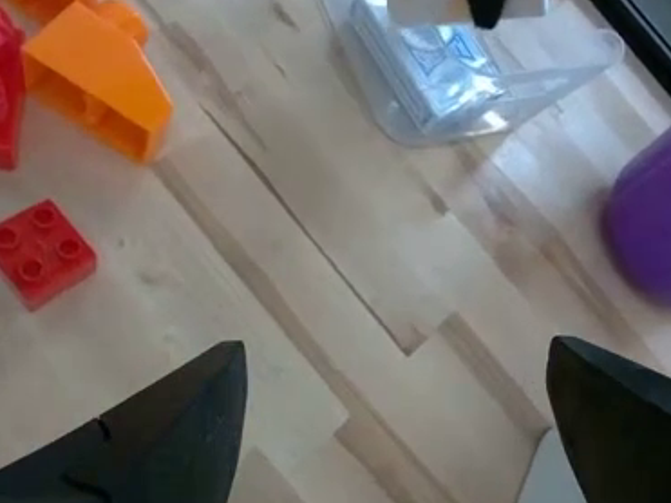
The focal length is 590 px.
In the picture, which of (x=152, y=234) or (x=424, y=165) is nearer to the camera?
(x=152, y=234)

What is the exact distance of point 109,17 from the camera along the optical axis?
0.279 metres

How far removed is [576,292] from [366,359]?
15.6 cm

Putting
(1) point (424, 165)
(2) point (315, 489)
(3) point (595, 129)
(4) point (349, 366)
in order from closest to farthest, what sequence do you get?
(2) point (315, 489) → (4) point (349, 366) → (1) point (424, 165) → (3) point (595, 129)

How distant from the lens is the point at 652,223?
0.349 m

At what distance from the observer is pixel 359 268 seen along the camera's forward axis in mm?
311

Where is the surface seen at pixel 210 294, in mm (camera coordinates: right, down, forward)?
(-58, 20, 276)

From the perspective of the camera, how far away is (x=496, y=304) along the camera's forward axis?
0.336 metres

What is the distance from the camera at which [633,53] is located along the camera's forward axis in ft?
1.615

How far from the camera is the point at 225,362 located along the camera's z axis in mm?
95

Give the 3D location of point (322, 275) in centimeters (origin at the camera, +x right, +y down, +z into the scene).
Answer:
(-0.6, 1.3, 30.1)

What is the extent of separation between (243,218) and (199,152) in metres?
0.040

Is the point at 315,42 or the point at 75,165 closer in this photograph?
the point at 75,165

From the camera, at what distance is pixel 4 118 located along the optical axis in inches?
9.66

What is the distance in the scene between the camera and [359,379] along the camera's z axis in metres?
0.287

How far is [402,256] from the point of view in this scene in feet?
1.064

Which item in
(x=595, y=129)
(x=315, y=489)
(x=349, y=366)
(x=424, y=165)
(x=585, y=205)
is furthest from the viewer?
(x=595, y=129)

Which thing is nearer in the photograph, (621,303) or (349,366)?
(349,366)

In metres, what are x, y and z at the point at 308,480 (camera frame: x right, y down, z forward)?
(-0.012, 0.102, 0.259)

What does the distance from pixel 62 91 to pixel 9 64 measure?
0.023 meters

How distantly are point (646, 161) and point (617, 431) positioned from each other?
0.332 meters

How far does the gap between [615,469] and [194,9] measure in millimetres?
323

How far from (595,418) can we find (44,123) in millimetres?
270
